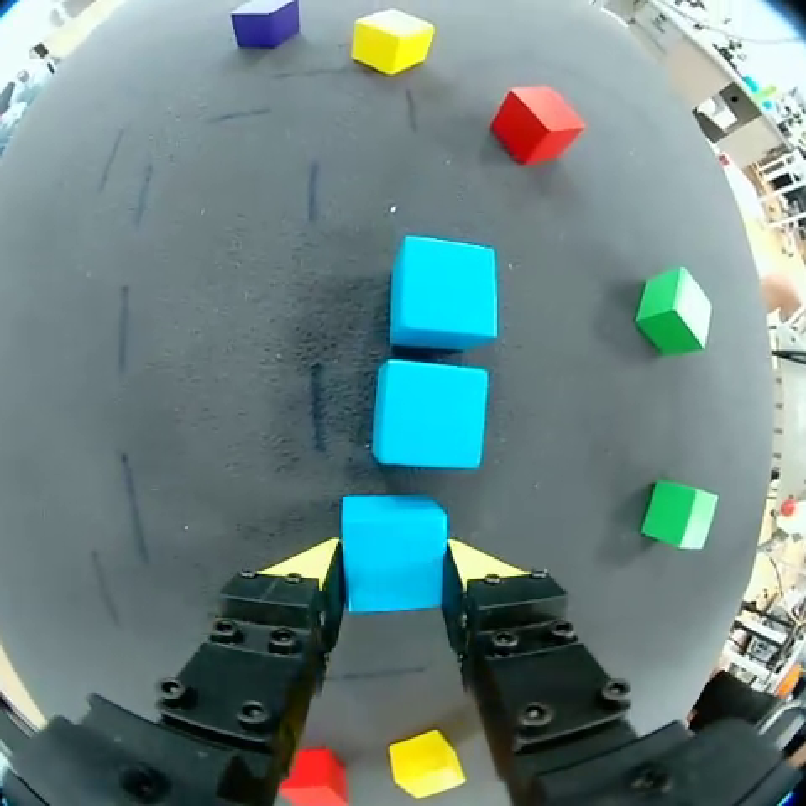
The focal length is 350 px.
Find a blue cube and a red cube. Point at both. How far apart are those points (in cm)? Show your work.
Blue cube: at (430, 403), depth ≈ 10.0 cm
Red cube: at (534, 125), depth ≈ 10.9 cm
Difference in the image plane ≈ 13.5 cm
Depth difference = 10.9 - 10.0 = 0.9 cm
Total distance = sqrt(difference in the image plane^2 + depth difference^2) = sqrt(13.5^2 + 0.9^2) = 13.5 cm
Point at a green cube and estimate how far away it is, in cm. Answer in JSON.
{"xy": [680, 512], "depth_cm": 12.4}
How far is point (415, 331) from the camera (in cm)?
10.2
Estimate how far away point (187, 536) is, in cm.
11.7
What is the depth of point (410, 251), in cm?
9.8
